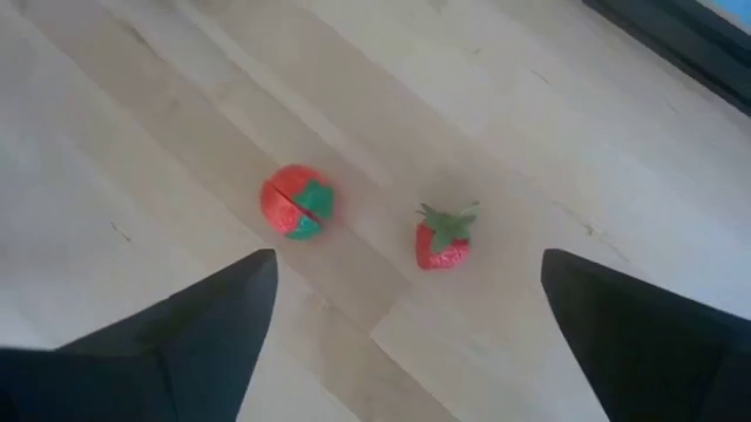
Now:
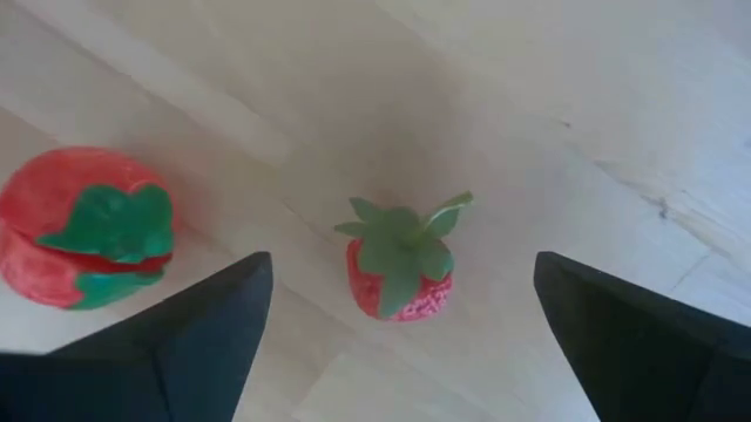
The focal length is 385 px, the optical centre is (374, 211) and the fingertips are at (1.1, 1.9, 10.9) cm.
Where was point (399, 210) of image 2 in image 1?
[444, 214]
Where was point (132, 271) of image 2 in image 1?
[317, 222]
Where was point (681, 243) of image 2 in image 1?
[601, 250]
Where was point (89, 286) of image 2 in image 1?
[302, 224]
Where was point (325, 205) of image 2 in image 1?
[403, 209]
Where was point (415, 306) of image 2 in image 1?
[448, 254]
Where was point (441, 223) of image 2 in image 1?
[465, 216]
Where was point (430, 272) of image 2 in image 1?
[458, 236]
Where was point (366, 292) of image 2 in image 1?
[424, 246]
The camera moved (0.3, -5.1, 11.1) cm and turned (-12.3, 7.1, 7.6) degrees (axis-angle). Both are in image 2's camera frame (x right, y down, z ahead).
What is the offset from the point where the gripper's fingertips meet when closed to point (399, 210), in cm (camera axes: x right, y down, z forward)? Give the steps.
Same point in image 1: (444, 214)
Lens distortion: small
Corrected for the turn = (444, 214) rotated by (12.3, -7.1, -7.6) degrees = (391, 125)
Parallax in y = 125 - 210 = -85 px
Pixels from centre = 125 - 211 = -86 px
Depth = (focal length · move down - pixels from centre · move ahead) / parallax = (385 · (-5.1) - (-86) · 11.1) / (-85) = (-1963.5 - (-954.6)) / (-85) = -1008.9 / (-85) = 11.9 cm
Right of the camera = (x - centre x) · depth / focal length = (399 - 374) · 11.9 / 385 = 0.8 cm
Down from the camera = (y - centre y) · depth / focal length = (210 - 211) · 11.9 / 385 = 0.0 cm
From the fingertips = (right, down, depth) - fingertips = (0.8, 0.0, 11.9) - (1.1, 1.9, 10.9) = (-0.3, -1.9, 1.0) cm
Would closing now pinch that exact spot? maybe
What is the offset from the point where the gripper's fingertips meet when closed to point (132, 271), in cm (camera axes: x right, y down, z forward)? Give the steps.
Same point in image 1: (317, 222)
Lens distortion: small
Corrected for the turn = (317, 222) rotated by (12.3, -7.1, -7.6) degrees = (262, 149)
Parallax in x = 262 - 132 = 130 px
Pixels from centre = 262 - 374 = -112 px
Depth = (focal length · move right - pixels from centre · move ahead) / parallax = (385 · 0.3 - (-112) · 11.1) / 130 = (115.5 - (-1243.2)) / 130 = 1358.7 / 130 = 10.5 cm
Right of the camera = (x - centre x) · depth / focal length = (132 - 374) · 10.5 / 385 = -6.6 cm
Down from the camera = (y - centre y) · depth / focal length = (271 - 211) · 10.5 / 385 = 1.6 cm
From the fingertips = (right, down, depth) - fingertips = (-6.6, 1.6, 10.5) - (1.1, 1.9, 10.9) = (-7.7, -0.3, -0.4) cm
Would closing now pinch that exact spot? no
